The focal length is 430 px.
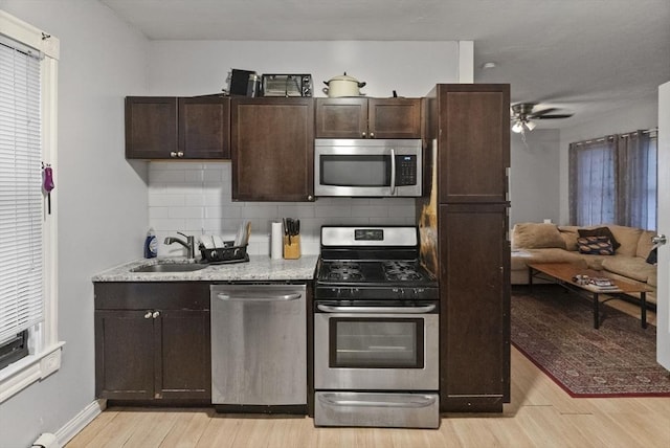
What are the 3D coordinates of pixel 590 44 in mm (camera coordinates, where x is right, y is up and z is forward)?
(1996, 1400, 3320)

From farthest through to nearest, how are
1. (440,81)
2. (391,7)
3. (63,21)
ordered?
(440,81), (391,7), (63,21)

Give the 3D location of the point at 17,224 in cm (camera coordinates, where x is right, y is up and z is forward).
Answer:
(-144, 0, 193)

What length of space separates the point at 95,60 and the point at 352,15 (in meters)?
1.59

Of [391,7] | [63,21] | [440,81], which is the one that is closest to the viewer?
[63,21]

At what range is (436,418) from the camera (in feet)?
7.94

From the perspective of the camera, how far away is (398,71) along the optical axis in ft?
10.5

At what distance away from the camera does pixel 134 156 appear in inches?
112

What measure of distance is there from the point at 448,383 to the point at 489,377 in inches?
9.4

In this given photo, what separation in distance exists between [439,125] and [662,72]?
3196 mm

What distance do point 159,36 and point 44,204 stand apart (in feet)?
5.39

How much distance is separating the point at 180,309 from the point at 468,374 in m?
1.73

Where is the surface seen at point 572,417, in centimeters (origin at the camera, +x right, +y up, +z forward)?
(142, -115, 254)

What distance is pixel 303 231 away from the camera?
10.6ft

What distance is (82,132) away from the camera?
7.79 feet

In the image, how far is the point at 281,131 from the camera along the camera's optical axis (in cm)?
284

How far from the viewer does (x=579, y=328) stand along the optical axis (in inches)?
163

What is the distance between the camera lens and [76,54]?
7.66 feet

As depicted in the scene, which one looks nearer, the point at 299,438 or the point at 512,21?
the point at 299,438

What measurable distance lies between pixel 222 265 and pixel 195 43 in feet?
5.57

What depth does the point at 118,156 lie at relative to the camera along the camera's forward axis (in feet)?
9.07

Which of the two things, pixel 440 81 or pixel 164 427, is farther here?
pixel 440 81
